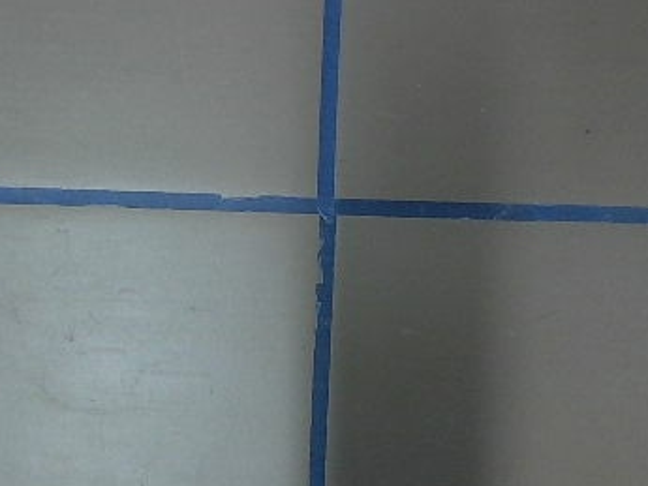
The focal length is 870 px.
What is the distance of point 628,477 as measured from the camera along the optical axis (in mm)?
552

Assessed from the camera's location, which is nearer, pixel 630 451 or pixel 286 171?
pixel 286 171

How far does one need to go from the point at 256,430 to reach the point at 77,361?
11.6 cm

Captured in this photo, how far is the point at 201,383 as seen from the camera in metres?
0.527

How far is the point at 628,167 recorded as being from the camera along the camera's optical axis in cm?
52.9

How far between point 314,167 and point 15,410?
0.234m

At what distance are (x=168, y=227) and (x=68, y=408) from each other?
127 millimetres

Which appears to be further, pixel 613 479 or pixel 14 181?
pixel 613 479

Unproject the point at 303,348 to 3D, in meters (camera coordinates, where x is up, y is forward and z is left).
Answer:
(-0.063, 0.528, 0.013)

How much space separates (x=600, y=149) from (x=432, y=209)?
0.103 metres

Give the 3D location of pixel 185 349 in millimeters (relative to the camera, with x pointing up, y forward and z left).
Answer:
(-65, 523, 84)

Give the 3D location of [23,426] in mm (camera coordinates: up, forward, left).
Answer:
(-113, 522, 184)

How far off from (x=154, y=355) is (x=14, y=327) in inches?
3.43

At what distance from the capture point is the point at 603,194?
530 mm

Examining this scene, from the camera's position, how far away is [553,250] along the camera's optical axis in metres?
0.532

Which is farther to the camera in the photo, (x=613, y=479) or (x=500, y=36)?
(x=613, y=479)

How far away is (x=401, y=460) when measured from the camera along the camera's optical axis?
54.1 centimetres

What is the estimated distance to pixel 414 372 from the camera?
1.754ft

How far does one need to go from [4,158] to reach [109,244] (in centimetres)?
8.1

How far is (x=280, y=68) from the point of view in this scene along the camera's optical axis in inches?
19.98

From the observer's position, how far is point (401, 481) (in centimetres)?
54.2
